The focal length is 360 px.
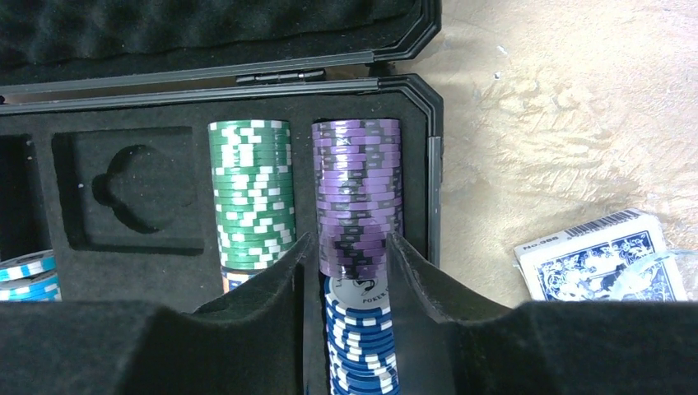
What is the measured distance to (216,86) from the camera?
17.1 centimetres

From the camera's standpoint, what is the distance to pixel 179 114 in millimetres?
176

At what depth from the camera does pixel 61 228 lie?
0.669 ft

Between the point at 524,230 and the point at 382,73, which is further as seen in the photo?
the point at 524,230

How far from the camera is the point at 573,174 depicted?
19.1 cm

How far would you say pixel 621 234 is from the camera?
17.5 centimetres

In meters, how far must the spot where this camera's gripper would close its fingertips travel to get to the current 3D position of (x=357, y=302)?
0.030

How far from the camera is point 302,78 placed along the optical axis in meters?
0.161

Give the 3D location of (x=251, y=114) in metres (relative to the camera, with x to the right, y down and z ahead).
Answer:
(-0.049, -0.042, 0.168)

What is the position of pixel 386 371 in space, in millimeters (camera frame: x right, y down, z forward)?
(14, 78, 165)

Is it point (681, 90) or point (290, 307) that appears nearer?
point (290, 307)

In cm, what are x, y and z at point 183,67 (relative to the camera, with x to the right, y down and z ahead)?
(-8.2, -6.5, 17.0)

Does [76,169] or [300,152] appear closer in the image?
[300,152]

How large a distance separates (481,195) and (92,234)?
0.231 meters

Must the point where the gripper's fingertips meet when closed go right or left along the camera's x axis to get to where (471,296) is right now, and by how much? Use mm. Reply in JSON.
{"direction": "right", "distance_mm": 28}

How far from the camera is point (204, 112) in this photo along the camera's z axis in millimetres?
173

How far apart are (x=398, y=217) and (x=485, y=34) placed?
11.2 cm

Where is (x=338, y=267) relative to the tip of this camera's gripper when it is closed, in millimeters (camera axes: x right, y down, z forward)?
(-6, 12, 4)

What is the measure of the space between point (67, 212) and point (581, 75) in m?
0.293

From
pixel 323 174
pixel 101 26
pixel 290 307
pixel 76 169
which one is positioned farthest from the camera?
pixel 76 169

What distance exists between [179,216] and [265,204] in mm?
72

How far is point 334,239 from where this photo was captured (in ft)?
0.498

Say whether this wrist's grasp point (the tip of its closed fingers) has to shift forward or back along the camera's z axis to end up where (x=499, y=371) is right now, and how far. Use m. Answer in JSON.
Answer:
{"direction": "back", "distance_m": 0.110}

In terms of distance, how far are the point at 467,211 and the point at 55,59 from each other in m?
0.240

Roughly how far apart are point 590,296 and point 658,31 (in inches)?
5.30

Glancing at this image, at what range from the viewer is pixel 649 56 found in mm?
174

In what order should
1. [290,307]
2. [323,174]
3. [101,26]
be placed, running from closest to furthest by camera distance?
[290,307]
[323,174]
[101,26]
